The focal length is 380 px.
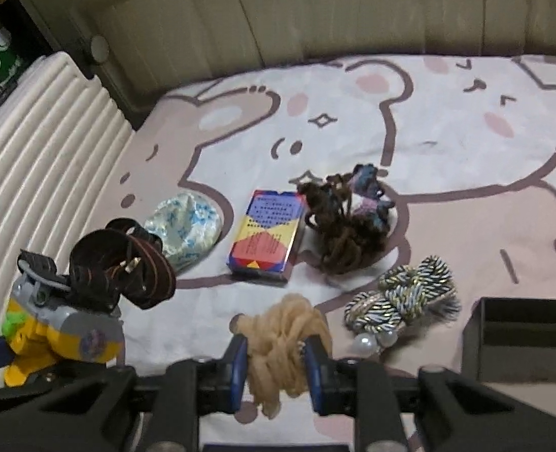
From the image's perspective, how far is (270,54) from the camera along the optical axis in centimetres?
53.7

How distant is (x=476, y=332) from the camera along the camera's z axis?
216 millimetres

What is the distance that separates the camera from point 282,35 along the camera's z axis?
1.667 feet

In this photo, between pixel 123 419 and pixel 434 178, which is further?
pixel 434 178

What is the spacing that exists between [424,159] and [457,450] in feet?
1.170

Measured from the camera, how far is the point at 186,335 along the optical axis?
1.092 ft

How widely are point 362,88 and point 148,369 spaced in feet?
1.340

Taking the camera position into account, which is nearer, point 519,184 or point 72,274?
point 72,274

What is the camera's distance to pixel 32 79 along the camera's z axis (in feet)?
1.306

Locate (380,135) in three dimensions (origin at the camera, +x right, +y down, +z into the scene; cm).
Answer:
(11.2, -10.2, 40.2)

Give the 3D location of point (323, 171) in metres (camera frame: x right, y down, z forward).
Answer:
(0.047, -0.057, 0.393)

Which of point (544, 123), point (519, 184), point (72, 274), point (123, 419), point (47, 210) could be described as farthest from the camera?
point (47, 210)

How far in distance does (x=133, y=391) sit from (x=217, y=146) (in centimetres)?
41.6

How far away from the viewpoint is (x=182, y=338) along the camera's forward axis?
33.2cm

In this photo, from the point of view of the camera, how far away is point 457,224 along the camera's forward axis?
317mm

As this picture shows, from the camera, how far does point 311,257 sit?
1.119 ft

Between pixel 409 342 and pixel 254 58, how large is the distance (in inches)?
18.39

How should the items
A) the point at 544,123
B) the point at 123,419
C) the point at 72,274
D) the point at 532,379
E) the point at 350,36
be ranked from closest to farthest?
the point at 123,419, the point at 72,274, the point at 532,379, the point at 544,123, the point at 350,36

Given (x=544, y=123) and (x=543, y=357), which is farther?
(x=544, y=123)

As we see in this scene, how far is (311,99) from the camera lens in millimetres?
471

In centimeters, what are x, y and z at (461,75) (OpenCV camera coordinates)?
(23.8, -20.2, 42.7)

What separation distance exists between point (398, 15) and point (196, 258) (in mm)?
413

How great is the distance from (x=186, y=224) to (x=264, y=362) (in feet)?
0.895
